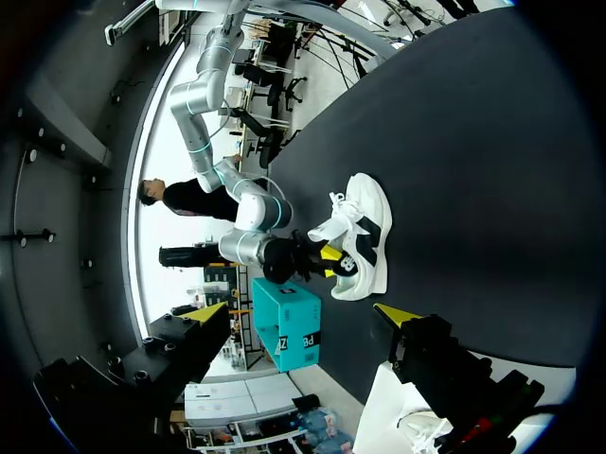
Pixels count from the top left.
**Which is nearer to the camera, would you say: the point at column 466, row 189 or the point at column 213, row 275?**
The point at column 466, row 189

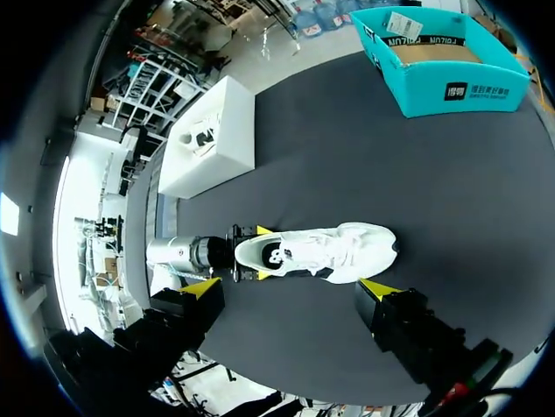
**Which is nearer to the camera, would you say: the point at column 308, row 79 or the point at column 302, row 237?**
The point at column 302, row 237

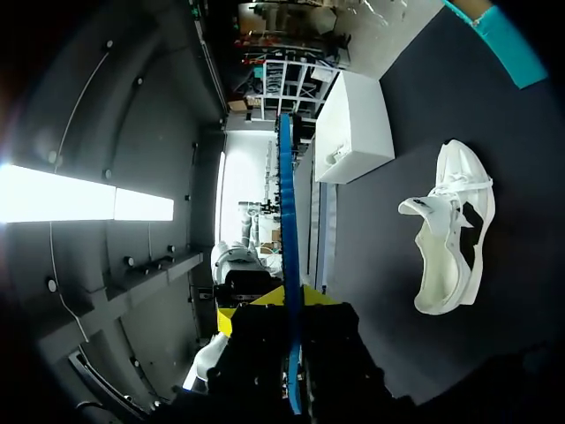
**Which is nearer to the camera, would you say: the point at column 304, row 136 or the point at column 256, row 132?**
The point at column 304, row 136

